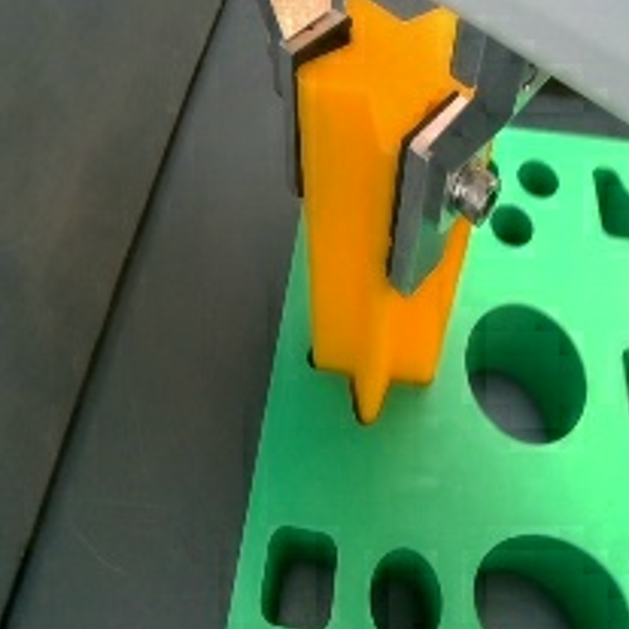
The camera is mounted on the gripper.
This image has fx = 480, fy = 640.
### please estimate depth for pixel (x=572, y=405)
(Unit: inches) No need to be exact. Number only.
9

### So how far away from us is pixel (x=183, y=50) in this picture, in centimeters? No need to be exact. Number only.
39

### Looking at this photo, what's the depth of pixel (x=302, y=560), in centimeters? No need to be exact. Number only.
22

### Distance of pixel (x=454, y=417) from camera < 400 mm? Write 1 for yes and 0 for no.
1

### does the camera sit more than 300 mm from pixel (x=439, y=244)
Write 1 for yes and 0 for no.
0

